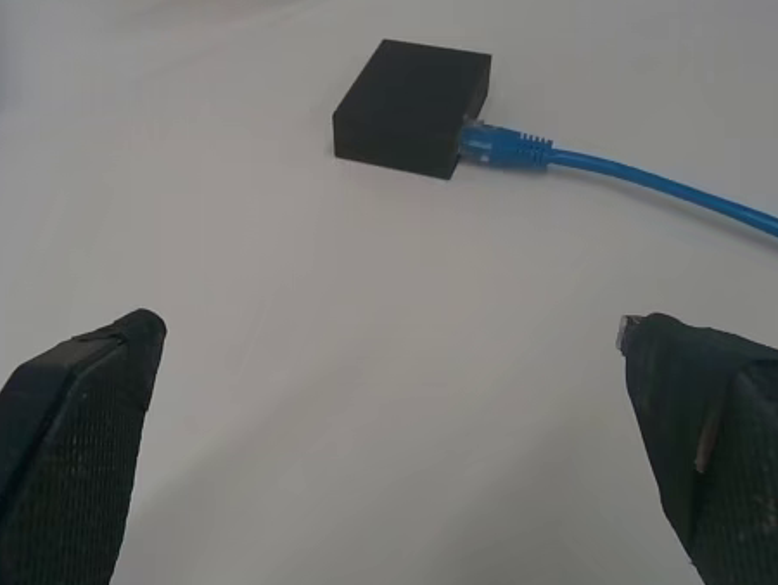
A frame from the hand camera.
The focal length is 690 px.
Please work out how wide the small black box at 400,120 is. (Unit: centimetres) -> 4.5 cm or so.
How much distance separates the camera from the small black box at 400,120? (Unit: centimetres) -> Depth: 23.1 cm.
